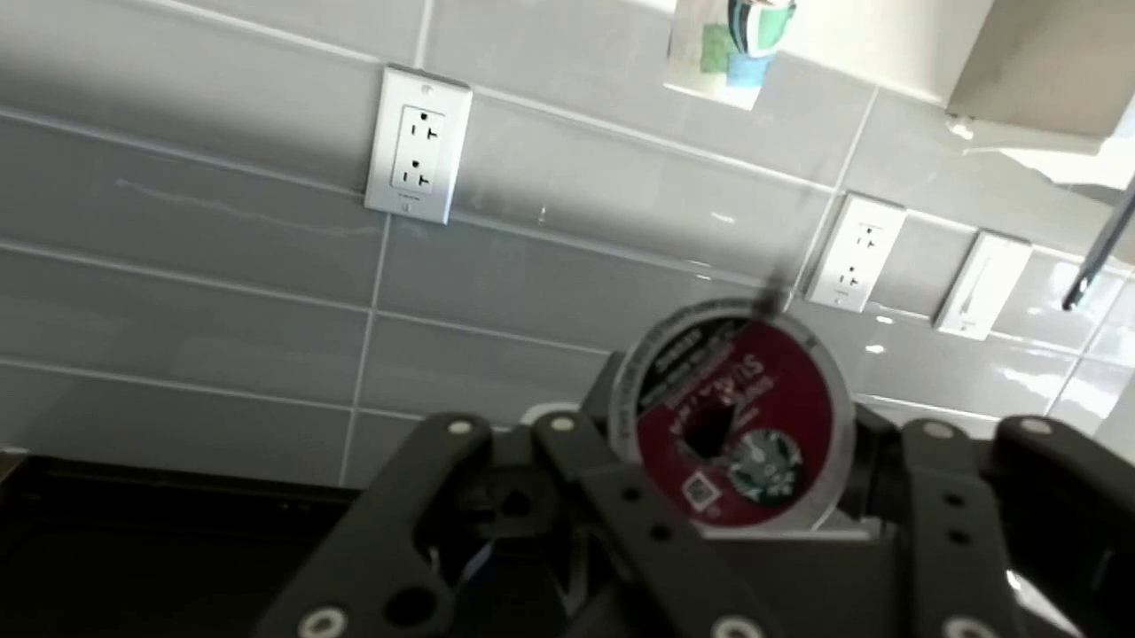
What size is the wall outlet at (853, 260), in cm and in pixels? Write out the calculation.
Real size ≈ 11.3 cm
Opposite edges: (835, 307), (878, 201)
Apparent size = √((878 − 835)² + (307 − 201)²) = 114 px
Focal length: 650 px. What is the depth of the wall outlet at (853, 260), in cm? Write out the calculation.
Depth = focal length × real size ÷ apparent size = 650 × 11.3 ÷ 114 = 64.4 cm
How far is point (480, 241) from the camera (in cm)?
57.9
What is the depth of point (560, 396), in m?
0.657
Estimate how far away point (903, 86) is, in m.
0.600
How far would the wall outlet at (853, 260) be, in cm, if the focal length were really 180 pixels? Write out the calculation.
Depth = focal length × real size ÷ apparent size = 180 × 11.3 ÷ 114 = 17.8 cm
